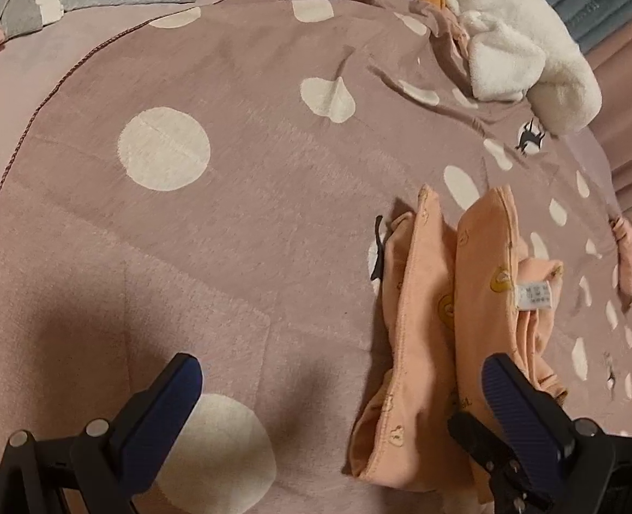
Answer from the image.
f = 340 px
Measured from the camera, point <527, 129> is 518 mm away.
Measured from the camera, point <412, 249> is 236 mm away.
Measured from the camera, point <141, 453> is 66 mm away.
Measured from the camera, point <151, 414> is 75 mm away.
Measured from the camera, point <163, 433> is 79 mm away.
Measured from the camera, point <159, 390> is 84 mm away.
Looking through the camera, point <158, 308> is about 150 mm away.
